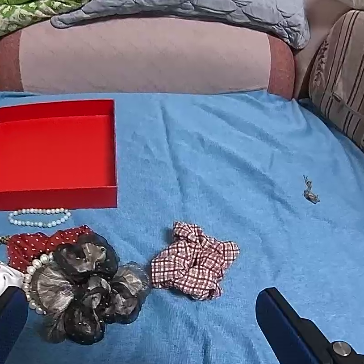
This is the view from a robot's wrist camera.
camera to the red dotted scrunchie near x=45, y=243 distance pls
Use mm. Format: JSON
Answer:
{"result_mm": 246}
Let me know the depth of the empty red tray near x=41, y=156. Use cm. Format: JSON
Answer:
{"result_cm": 37.9}
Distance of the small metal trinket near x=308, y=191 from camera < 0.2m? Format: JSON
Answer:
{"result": false}
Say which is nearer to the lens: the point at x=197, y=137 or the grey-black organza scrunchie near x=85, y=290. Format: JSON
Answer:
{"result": "grey-black organza scrunchie near x=85, y=290"}
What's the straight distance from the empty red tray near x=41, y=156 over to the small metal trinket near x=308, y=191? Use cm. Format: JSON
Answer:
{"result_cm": 42.3}
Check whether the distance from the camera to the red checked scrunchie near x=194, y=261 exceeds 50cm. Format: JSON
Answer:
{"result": false}
